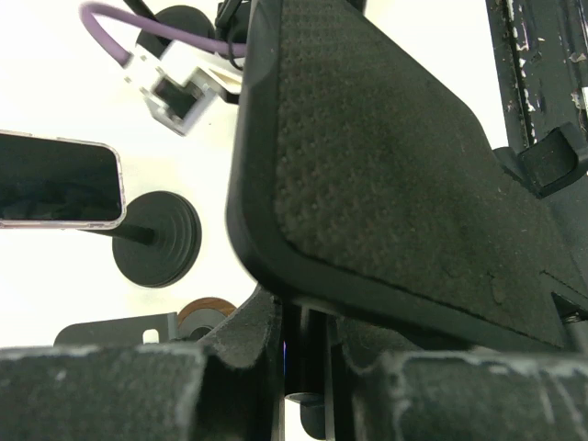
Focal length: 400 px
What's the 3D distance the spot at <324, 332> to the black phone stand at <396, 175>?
4.0 centimeters
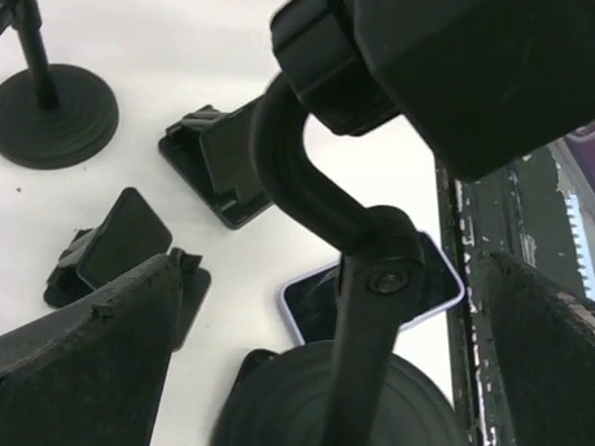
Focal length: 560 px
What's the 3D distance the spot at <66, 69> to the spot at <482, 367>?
46.4 centimeters
